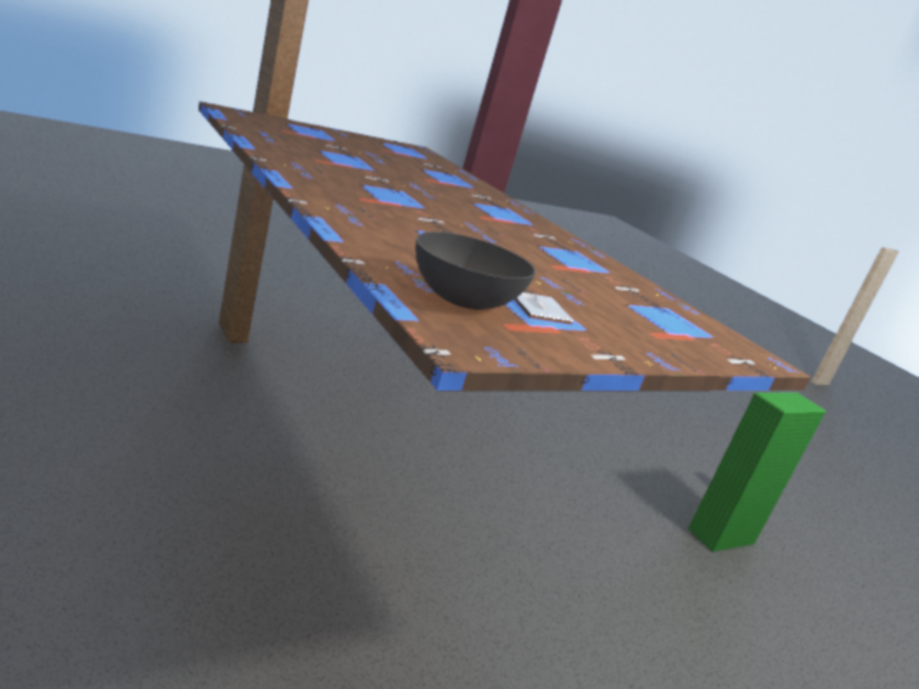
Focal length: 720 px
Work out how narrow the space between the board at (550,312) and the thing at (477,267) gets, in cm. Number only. 3.1
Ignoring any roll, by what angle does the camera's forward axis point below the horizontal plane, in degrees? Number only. 22
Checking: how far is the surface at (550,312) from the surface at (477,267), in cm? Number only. 14.5
